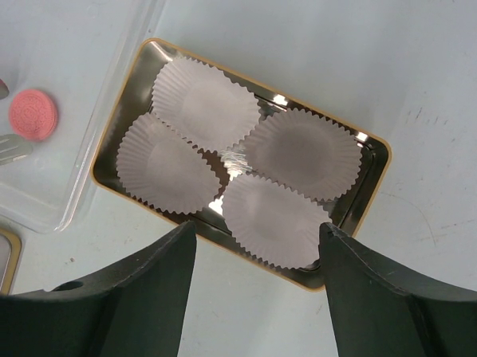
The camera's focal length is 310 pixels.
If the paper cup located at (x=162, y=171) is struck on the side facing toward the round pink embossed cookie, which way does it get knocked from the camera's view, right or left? right
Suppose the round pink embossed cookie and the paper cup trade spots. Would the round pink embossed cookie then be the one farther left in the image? no
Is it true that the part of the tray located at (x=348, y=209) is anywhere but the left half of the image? yes
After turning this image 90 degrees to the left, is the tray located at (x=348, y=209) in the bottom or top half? top
